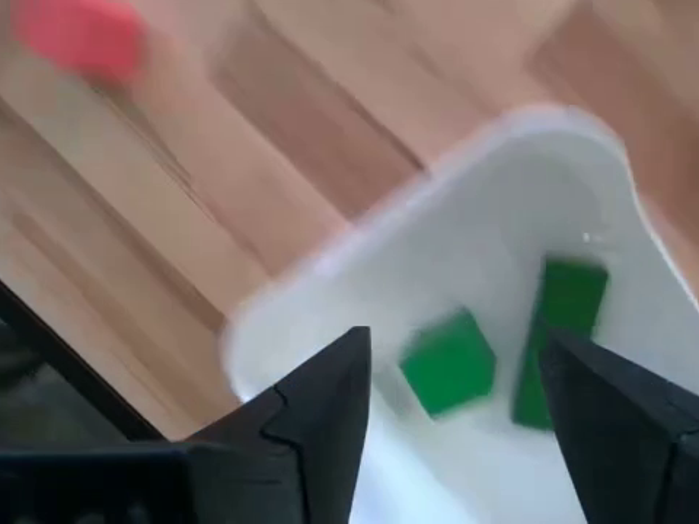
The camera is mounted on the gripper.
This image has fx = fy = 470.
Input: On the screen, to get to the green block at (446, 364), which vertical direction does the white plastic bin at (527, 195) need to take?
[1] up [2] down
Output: 2
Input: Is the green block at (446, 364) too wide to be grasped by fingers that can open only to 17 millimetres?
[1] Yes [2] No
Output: 1
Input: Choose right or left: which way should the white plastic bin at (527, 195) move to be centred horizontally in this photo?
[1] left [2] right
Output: 1
